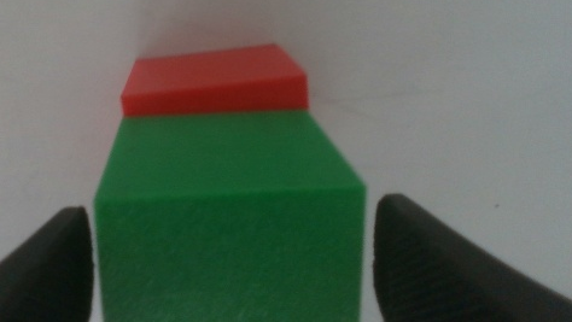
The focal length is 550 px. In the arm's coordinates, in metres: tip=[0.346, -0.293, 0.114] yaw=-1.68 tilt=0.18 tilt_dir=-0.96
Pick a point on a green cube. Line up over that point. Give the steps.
Green cube: at (231, 214)
Spot straight below the gripper: (239, 247)
Error right in the image ≈ -0.004 m
Error up in the image ≈ 0.017 m
Image right, in the arm's axes = (cos(yaw), sin(yaw)) = (cos(-1.68), sin(-1.68)) = (-0.109, -0.994)
Image up, in the arm's axes = (-sin(yaw), cos(yaw)) = (0.994, -0.109)
Move = error right · image right + error up · image up = -0.004 · (-0.109, -0.994) + 0.017 · (0.994, -0.109) = (0.017, 0.002) m
New position = tip + move = (0.346, -0.293) + (0.017, 0.002) = (0.363, -0.291) m
Length of the move = √(0.017² + 0.002²) = 0.017 m
Lined up before the move (within 0.02 m)? 0.017 < 0.02, so yes
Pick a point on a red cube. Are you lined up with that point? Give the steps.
Red cube: at (212, 80)
Spot straight below the gripper: (239, 247)
Error right in the image ≈ 0.001 m
Error up in the image ≈ 0.027 m
Image right, in the arm's axes = (cos(yaw), sin(yaw)) = (cos(-1.68), sin(-1.68)) = (-0.109, -0.994)
Image up, in the arm's axes = (-sin(yaw), cos(yaw)) = (0.994, -0.109)
Move = error right · image right + error up · image up = 0.001 · (-0.109, -0.994) + 0.027 · (0.994, -0.109) = (0.027, -0.004) m
New position = tip + move = (0.346, -0.293) + (0.027, -0.004) = (0.373, -0.297) m
Length of the move = √(0.027² + (-0.004)²) = 0.027 m
Lined up (within 0.02 m)? 0.027 ≥ 0.02, so no
